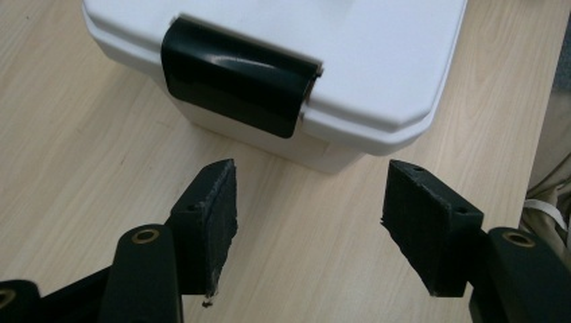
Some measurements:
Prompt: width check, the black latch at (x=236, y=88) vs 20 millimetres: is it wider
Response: yes

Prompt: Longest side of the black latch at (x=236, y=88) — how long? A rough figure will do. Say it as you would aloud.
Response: sixty-nine millimetres

